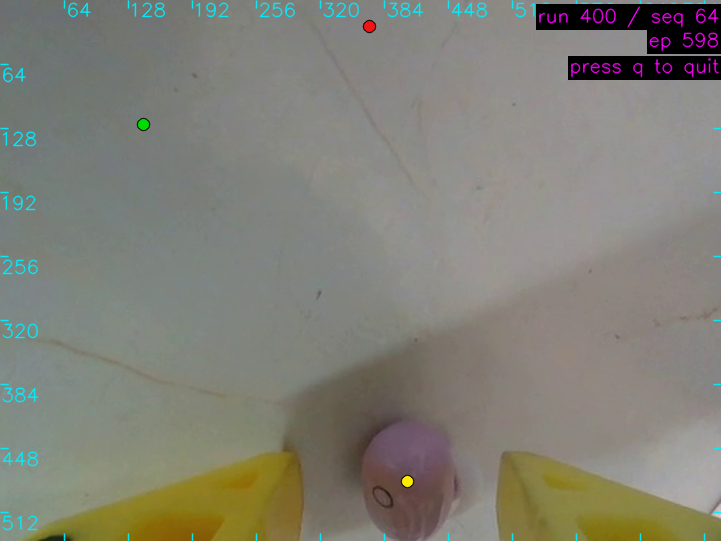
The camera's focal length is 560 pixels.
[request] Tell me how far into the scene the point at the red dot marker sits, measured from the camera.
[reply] Close to 69 mm.
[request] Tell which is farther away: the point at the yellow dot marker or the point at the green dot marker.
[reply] The point at the yellow dot marker.
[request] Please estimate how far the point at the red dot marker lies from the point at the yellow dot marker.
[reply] My estimate is 67 mm.
